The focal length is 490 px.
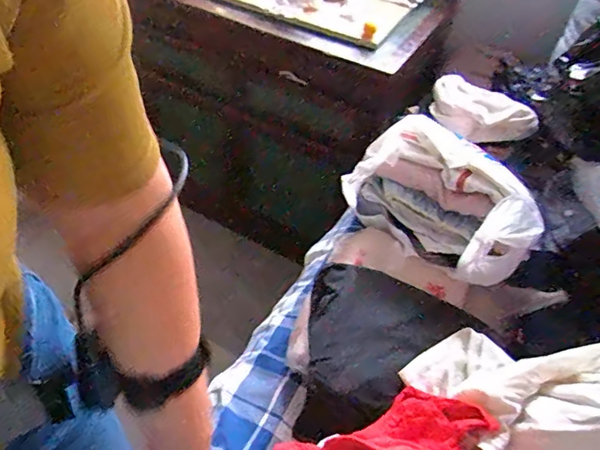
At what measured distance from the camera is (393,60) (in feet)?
3.634

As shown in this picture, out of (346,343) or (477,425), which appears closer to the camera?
(477,425)

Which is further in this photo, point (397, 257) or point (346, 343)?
point (397, 257)

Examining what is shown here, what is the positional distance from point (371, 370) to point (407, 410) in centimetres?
6.3

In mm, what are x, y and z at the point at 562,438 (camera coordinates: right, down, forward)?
(247, 202, 481)

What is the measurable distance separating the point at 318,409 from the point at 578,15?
34.51 inches

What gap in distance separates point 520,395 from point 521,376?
24 millimetres

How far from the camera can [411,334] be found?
635 millimetres

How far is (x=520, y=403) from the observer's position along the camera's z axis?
525 mm

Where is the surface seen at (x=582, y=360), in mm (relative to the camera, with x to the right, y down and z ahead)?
(295, 142, 534)

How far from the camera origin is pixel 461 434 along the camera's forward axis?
1.725 feet

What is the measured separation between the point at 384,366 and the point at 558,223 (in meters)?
0.448

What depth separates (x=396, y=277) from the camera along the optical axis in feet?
2.404

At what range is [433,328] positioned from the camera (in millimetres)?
656

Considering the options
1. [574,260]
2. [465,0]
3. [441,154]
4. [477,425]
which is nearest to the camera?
[477,425]

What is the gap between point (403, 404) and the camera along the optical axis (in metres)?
0.560

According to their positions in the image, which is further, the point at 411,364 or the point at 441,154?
the point at 441,154

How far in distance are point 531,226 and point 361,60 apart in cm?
51.9

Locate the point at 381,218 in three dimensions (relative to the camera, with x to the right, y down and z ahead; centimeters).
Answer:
(12.5, -1.0, 76.2)

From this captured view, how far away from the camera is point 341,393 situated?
0.606 metres

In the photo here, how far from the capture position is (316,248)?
2.891ft

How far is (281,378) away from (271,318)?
0.409 feet

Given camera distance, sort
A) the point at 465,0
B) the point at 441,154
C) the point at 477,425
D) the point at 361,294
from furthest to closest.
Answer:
1. the point at 465,0
2. the point at 441,154
3. the point at 361,294
4. the point at 477,425
